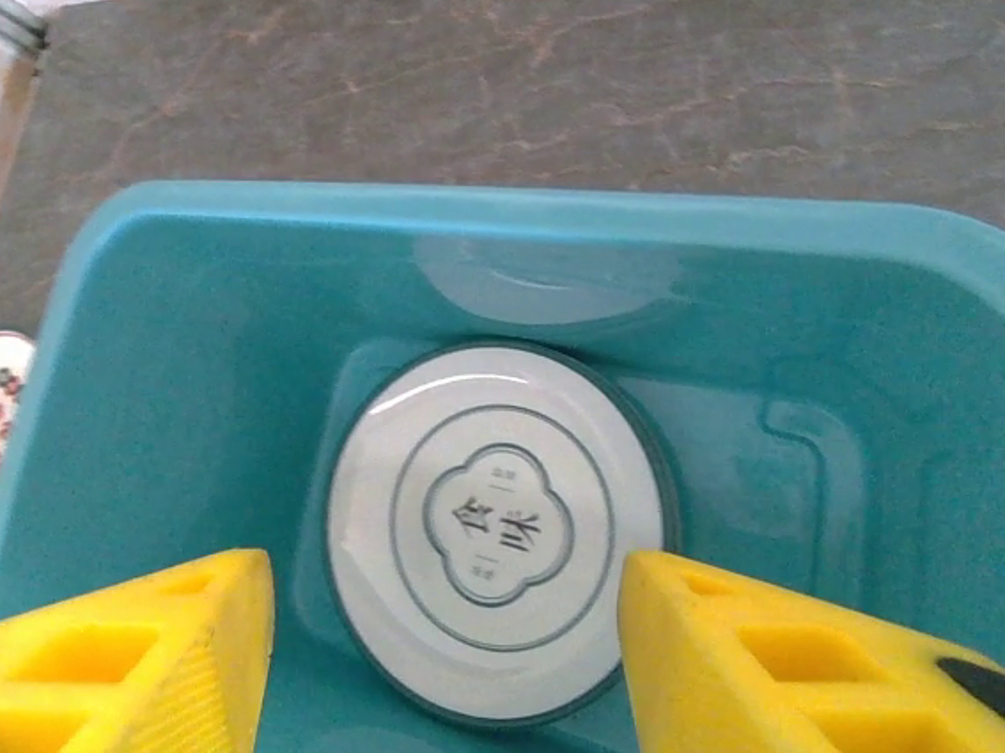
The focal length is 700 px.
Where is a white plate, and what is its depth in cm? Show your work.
Location: (495, 488)
Opposite edges: (427, 700), (553, 358)
Apparent size = sqrt((553 - 427)^2 + (700 - 358)^2) = 364 px
Real size: about 17.2 cm
Distance = focal length * real size / apparent size = 700 * 17.2 / 364 = 33.1 cm
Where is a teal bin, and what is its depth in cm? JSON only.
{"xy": [805, 349], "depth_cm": 24.6}
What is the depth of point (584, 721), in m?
0.32
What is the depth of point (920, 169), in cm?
32.3
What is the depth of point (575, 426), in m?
0.34
